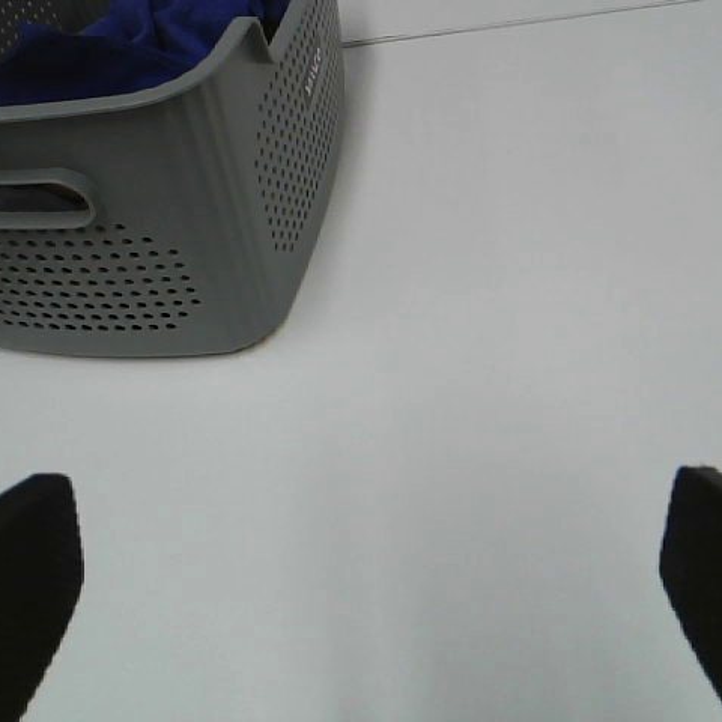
Q: lateral offset of the grey basket at (194, 241) from the end effector's fingertips. Give it in cm. Round it. Answer: For the grey basket at (194, 241): 9 centimetres left.
